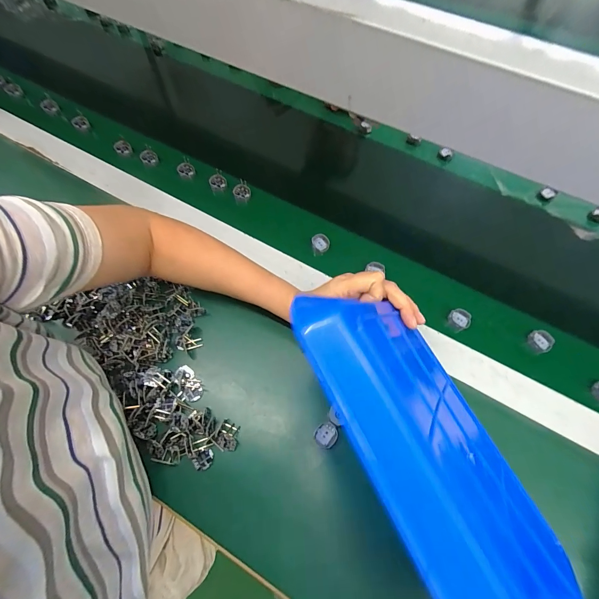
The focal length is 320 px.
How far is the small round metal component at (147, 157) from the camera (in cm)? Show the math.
Endpoints: (139, 157), (158, 158)
Real size: about 3.4 cm
Size in the image = sqrt((158 - 139)^2 + (158 - 157)^2) = 19 px
Depth = focal length * real size / size in the image = 320 * 3.4 / 19 = 57.3 cm
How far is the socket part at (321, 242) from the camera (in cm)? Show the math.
Endpoints: (320, 233), (320, 254)
Real size: about 3.3 cm
Size in the image = 254 - 233 = 21 px
Depth = focal length * real size / size in the image = 320 * 3.3 / 21 = 50.3 cm
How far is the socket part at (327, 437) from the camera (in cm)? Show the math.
Endpoints: (328, 421), (328, 449)
Real size: about 3.3 cm
Size in the image = 449 - 421 = 28 px
Depth = focal length * real size / size in the image = 320 * 3.3 / 28 = 37.7 cm
